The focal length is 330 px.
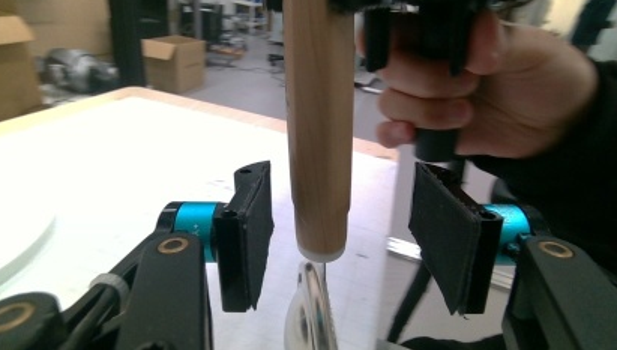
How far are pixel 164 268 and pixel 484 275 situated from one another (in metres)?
0.07

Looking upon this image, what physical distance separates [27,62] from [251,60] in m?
2.37

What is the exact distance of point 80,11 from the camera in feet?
8.50

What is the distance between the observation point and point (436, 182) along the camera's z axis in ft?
0.29

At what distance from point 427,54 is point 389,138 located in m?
0.05

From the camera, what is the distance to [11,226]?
277mm

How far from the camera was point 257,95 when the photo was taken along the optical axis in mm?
2816

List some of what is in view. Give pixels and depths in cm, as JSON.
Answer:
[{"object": "handle", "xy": [319, 120], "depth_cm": 8.9}]

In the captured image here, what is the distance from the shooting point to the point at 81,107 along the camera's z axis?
53.8 centimetres

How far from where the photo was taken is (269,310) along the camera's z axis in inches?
9.94

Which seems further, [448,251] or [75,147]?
[75,147]

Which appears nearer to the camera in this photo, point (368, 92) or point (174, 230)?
point (174, 230)

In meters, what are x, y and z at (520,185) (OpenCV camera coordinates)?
(0.139, 0.007, 0.211)

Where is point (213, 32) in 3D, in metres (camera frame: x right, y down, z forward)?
(-1.059, -1.599, 3.635)

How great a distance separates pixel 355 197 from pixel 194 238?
355 mm

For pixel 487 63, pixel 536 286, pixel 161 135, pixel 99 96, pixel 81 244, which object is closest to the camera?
pixel 536 286

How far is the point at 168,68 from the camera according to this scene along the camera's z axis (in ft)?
8.04

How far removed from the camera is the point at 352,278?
11.49 inches
